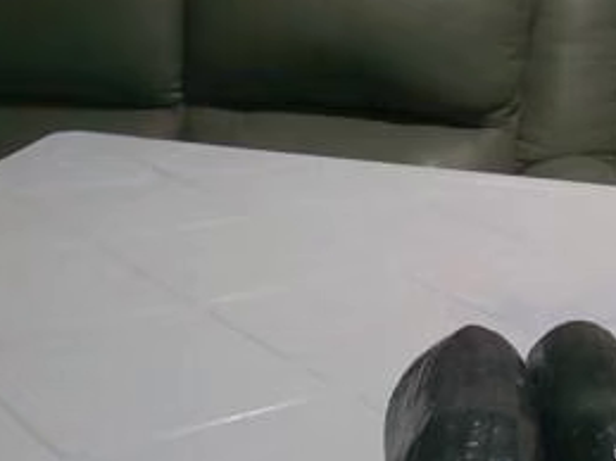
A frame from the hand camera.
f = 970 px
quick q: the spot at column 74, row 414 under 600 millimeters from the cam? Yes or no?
yes
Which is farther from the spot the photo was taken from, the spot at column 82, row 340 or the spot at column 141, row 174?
the spot at column 141, row 174
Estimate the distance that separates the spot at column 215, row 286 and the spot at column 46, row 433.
161 millimeters
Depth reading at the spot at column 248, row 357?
424 millimeters
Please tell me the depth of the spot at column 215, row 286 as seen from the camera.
508 millimeters
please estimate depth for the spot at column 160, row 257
555 millimeters
